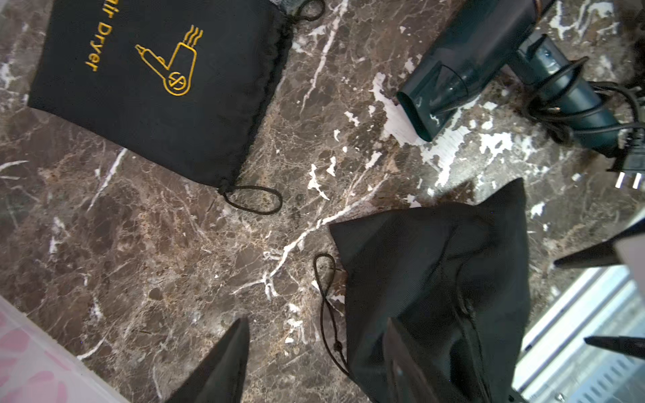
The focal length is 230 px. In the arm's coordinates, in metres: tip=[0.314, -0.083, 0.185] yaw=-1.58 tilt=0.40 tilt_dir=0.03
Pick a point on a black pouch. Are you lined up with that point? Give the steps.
Black pouch: at (160, 73)
Going straight down, the gripper lands at: (317, 235)
Gap right in the image ~ -0.174 m
Gap up in the image ~ 0.171 m
Image right, in the arm's axes = (cos(yaw), sin(yaw)) = (cos(-1.58), sin(-1.58)) = (-0.009, -1.000)
Image up, in the arm's axes = (-sin(yaw), cos(yaw)) = (1.000, -0.009)
Move = gap right * image right + gap up * image up = -0.174 * (-0.009, -1.000) + 0.171 * (1.000, -0.009) = (0.173, 0.172) m
Goal = tip + move = (0.314, -0.083) + (0.173, 0.172) = (0.487, 0.089) m
Distance to move = sqrt(0.173**2 + 0.172**2) = 0.244 m
Lined up (within 0.02 m)? 0.244 >= 0.02, so no
